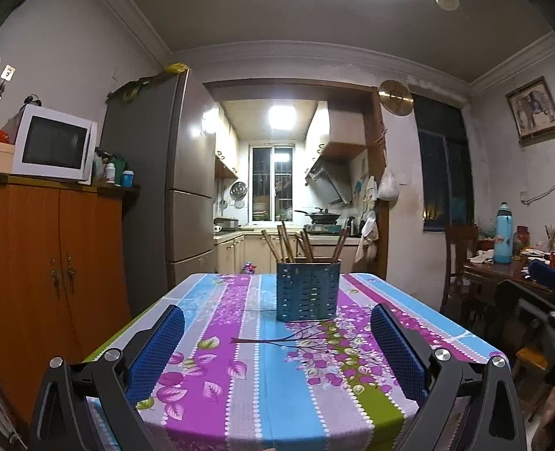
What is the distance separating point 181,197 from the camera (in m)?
1.102

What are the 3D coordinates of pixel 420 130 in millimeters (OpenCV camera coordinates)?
(1331, -910, 1754)

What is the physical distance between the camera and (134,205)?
3.418 ft

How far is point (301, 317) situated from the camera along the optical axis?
1.664ft

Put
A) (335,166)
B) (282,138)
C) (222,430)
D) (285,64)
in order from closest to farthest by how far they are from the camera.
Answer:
(222,430) → (285,64) → (335,166) → (282,138)

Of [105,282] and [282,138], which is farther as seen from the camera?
[282,138]

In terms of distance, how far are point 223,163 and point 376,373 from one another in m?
2.798

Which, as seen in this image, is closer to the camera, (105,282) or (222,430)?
(222,430)

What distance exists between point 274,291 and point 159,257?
2.108 feet

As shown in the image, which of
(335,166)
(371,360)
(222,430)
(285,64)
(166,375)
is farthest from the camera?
(335,166)

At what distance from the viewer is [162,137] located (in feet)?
3.371

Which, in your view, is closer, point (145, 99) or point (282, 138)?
point (145, 99)

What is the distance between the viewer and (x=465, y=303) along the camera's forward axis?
1.309 meters

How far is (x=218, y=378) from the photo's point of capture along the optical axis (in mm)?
289

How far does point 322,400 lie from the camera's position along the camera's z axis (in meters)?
0.244

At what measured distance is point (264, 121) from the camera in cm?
308.7

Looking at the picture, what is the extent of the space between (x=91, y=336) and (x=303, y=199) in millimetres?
3594

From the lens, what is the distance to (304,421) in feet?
0.674

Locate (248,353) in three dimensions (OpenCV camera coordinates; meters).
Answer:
(-0.052, 0.227, 0.368)

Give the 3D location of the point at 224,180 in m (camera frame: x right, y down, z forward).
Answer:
(-0.890, -0.773, 3.837)

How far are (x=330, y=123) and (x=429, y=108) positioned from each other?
1.093m

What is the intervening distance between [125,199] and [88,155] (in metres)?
0.456

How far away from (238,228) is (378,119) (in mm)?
2515
